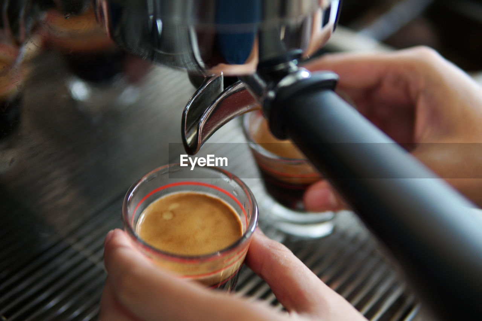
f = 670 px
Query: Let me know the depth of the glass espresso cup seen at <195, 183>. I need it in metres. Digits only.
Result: 0.272
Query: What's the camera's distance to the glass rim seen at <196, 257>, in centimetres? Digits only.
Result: 22.4
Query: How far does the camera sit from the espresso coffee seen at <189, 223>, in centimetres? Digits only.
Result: 26.2
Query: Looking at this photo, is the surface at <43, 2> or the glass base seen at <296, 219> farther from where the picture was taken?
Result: glass base seen at <296, 219>
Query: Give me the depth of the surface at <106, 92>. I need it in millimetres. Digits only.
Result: 290
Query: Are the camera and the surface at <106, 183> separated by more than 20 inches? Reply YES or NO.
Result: NO
